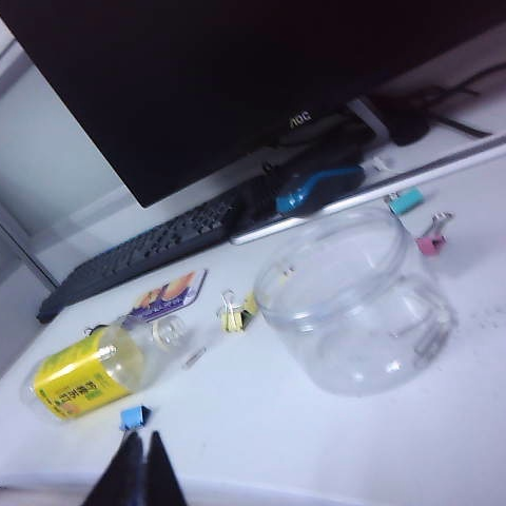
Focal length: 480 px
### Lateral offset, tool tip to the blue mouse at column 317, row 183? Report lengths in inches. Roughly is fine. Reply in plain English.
To be in line with the blue mouse at column 317, row 183, the fingertips should slide 5 inches to the right.

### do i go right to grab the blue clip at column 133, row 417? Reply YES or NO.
NO

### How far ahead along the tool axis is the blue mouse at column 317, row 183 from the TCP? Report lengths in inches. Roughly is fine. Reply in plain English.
In the gripper's forward direction, the gap from the tips to the blue mouse at column 317, row 183 measures 15 inches.

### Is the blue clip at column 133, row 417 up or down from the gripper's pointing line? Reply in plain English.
In the tool frame, the vertical direction toward the blue clip at column 133, row 417 is down.

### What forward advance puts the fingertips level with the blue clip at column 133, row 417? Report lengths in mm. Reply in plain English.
The remaining forward travel before the fingers are even with the blue clip at column 133, row 417 is 202 millimetres.

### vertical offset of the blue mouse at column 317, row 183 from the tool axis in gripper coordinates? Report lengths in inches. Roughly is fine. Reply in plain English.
The gripper's vertical error to the blue mouse at column 317, row 183, expressed in its own frame, is 4 inches down.

